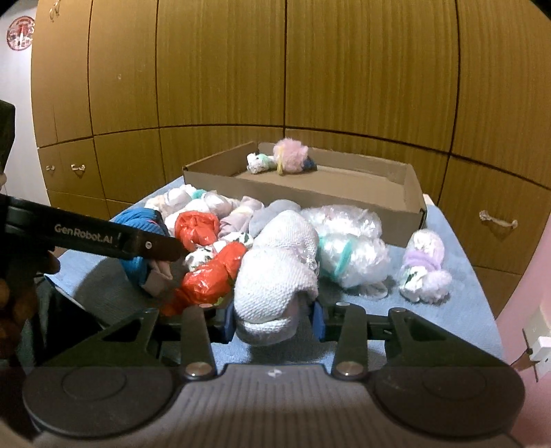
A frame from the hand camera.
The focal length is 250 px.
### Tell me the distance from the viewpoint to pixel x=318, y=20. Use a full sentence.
In this image, the depth of pixel x=318, y=20 is roughly 32.9 cm.

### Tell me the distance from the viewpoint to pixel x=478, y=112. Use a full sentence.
In this image, the depth of pixel x=478, y=112 is roughly 30.3 cm.

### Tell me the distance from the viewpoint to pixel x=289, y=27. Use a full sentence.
In this image, the depth of pixel x=289, y=27 is roughly 34.7 cm.

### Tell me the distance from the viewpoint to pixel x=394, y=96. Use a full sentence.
In this image, the depth of pixel x=394, y=96 is roughly 35.4 cm.

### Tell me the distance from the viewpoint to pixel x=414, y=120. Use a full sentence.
In this image, the depth of pixel x=414, y=120 is roughly 36.2 cm.

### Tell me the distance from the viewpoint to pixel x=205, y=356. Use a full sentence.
In this image, the depth of pixel x=205, y=356 is roughly 6.2 cm.

